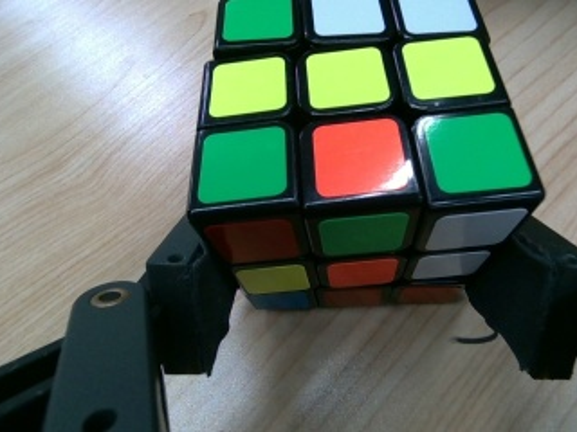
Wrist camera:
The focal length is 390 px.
Prompt: In terms of distance from the camera, does the spot at pixel [228, 29] exceed the spot at pixel [372, 353]?
Response: No

Prompt: Compute the depth of the spot at pixel [80, 128] in camera coordinates. Reply in plain English.
Response: I'd estimate 167mm.

Prompt: Quick check: how far is the spot at pixel [502, 197] from the spot at pixel [215, 249]? Reply in plain English.
Response: approx 51mm

Prompt: Tell me how far into the scene the spot at pixel [502, 197] sits, measured from the camera. Reply in plain English.
Response: 59mm.

Prompt: I'd like the distance from the camera to the spot at pixel [58, 162]. Reply in plain English.
Response: I'd estimate 159mm.

Prompt: please estimate depth for the spot at pixel [341, 252]
Reply in plain English.
Response: Depth: 73mm.

Prompt: From the camera, how far is the spot at pixel [215, 249]? Reply in plain English.
Response: It's roughly 76mm from the lens.

